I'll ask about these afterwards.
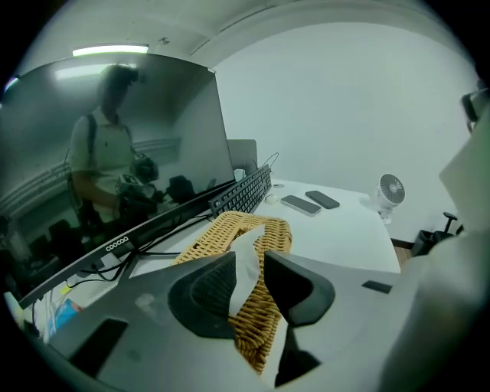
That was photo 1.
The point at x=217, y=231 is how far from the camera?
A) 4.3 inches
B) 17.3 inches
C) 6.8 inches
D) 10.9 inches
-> C
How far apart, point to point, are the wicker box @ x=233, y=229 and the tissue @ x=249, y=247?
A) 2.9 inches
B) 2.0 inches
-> B
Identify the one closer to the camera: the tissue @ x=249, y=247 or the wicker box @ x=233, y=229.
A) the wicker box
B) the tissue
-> B
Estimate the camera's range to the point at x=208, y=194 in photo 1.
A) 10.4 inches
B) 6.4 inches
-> A
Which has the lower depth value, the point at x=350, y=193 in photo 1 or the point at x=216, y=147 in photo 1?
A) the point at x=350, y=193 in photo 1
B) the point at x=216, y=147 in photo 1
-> B
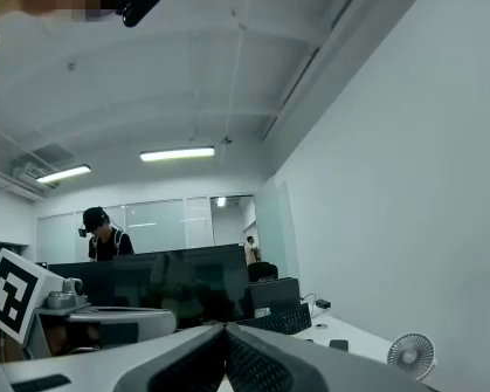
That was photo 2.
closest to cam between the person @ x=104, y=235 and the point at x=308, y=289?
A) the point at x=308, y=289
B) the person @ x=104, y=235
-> B
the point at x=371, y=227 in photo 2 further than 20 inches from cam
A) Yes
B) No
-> A
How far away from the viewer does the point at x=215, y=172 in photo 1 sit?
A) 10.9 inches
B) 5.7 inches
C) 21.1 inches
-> A
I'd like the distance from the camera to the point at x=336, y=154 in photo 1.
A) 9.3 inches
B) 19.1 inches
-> B
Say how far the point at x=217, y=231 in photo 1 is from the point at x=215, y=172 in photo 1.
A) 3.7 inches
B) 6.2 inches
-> B
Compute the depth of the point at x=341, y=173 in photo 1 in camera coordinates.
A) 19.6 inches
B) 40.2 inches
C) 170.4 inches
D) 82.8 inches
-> A
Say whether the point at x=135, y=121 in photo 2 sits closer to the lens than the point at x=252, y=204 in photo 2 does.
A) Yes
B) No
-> A
